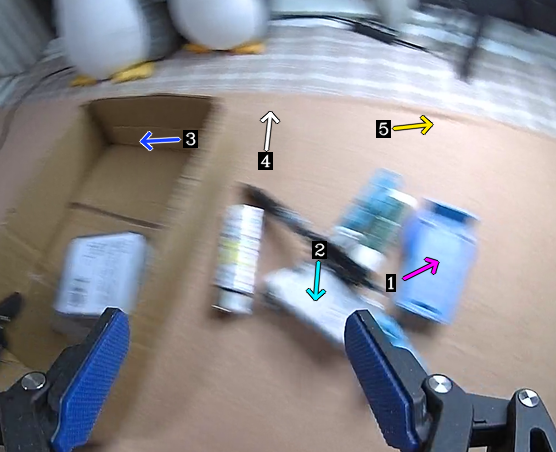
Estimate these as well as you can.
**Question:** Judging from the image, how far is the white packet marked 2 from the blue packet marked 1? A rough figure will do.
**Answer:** 8cm or so.

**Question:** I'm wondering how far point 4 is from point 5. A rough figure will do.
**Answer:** Best guess: 15cm.

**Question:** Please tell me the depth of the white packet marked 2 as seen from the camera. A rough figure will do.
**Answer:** 20cm, roughly.

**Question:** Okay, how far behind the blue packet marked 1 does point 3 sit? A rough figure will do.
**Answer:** Something like 11cm.

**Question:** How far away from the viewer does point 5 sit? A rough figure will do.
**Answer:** The depth is 29cm.

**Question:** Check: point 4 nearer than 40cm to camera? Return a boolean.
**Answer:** True

